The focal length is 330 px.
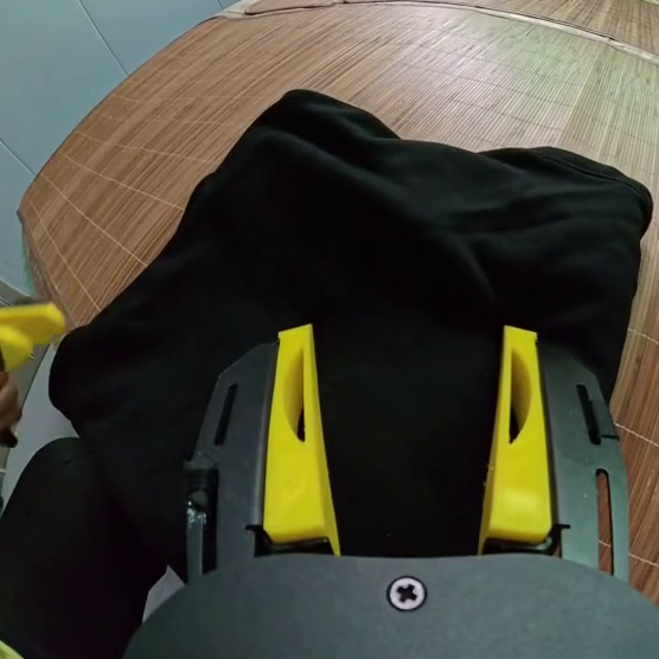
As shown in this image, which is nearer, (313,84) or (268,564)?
(268,564)

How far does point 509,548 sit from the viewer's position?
5.6 cm

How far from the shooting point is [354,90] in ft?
1.089

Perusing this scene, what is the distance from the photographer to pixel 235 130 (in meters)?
0.367

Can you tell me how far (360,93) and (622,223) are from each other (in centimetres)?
31.7

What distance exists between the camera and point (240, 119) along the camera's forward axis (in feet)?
1.240

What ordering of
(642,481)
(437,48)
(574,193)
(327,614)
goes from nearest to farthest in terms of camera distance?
1. (327,614)
2. (642,481)
3. (574,193)
4. (437,48)

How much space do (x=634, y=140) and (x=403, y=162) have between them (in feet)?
0.846

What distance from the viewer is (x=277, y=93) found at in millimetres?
383

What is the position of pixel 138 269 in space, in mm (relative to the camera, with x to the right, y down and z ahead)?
(-198, -60, 314)

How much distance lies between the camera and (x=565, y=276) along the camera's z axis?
13.8 cm

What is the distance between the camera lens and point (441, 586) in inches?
1.77

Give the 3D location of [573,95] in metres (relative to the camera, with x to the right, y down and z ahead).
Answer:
(0.248, -0.267, 0.242)

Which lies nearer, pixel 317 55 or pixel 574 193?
pixel 574 193

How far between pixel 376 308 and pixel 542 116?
0.273 metres

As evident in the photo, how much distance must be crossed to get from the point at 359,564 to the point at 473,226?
0.559 ft

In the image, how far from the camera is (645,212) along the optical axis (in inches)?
5.43

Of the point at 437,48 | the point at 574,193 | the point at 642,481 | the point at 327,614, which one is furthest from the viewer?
the point at 437,48

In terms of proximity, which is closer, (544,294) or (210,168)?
(544,294)

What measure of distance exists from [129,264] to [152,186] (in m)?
0.122

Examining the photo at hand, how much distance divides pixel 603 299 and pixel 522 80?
0.317 m

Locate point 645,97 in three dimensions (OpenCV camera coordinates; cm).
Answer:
(35.5, -29.6, 21.5)

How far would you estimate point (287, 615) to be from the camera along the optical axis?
0.046m
